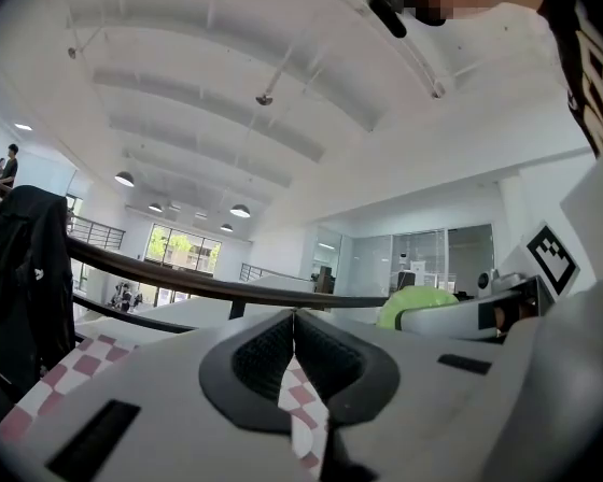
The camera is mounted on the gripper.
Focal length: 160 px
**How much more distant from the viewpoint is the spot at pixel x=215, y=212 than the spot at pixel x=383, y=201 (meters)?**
Roughly 3.62 meters farther from the camera.

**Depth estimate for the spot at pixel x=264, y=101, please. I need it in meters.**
1.43 meters from the camera.

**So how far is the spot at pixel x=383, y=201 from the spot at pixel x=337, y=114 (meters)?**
Approximately 1.51 meters.

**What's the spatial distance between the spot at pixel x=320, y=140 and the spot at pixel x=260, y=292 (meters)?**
My estimate is 3.20 meters.

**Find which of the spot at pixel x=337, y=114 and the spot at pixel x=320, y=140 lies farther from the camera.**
The spot at pixel x=320, y=140.

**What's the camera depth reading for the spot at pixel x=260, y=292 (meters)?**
The camera is 0.66 meters from the spot at pixel x=260, y=292.

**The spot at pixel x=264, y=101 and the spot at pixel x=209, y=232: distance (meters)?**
About 5.33 meters.

